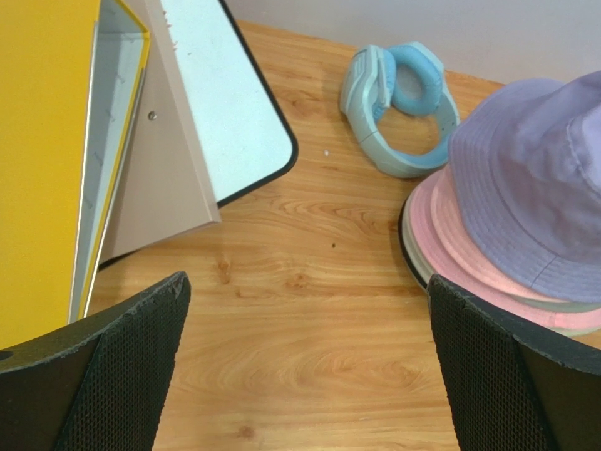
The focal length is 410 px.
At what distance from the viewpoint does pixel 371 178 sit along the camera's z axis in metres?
0.593

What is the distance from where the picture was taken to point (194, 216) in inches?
13.98

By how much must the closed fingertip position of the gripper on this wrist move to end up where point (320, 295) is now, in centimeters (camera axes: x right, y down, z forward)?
(2.1, 6.4, 34.2)

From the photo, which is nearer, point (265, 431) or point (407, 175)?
point (265, 431)

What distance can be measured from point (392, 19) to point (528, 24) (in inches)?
9.49

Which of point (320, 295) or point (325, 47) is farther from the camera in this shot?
point (325, 47)

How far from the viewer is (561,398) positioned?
0.069 m

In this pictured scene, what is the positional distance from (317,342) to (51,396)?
0.413 m

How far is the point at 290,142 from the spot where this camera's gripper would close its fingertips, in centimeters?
24.5

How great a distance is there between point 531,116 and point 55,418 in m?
0.397

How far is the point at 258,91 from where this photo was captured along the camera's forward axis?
382 millimetres

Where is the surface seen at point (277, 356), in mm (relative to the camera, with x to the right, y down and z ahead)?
(-26, 143, 445)

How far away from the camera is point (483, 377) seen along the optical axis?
0.326ft

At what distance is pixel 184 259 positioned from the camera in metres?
0.458

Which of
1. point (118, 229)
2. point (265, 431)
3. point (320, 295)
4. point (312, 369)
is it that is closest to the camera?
point (118, 229)

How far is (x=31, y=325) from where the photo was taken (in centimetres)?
30.5

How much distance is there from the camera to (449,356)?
124 mm

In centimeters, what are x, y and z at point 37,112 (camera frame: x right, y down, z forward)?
(-19.8, -8.5, 30.9)

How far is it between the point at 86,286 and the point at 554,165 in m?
0.381

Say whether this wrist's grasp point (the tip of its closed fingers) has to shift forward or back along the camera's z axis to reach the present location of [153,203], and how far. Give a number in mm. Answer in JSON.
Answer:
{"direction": "forward", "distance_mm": 214}

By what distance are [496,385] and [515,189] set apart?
299 millimetres

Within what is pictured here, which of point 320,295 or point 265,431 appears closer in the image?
point 265,431

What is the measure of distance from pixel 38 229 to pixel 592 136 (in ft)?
1.420

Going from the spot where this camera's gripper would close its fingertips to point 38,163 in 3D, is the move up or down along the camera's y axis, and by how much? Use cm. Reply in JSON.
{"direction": "up", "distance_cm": 6.7}

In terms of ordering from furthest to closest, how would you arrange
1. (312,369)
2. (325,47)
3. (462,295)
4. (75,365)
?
(325,47)
(312,369)
(462,295)
(75,365)

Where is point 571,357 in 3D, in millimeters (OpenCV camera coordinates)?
(51, 25, 73)

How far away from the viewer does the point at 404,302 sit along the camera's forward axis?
20.64 inches
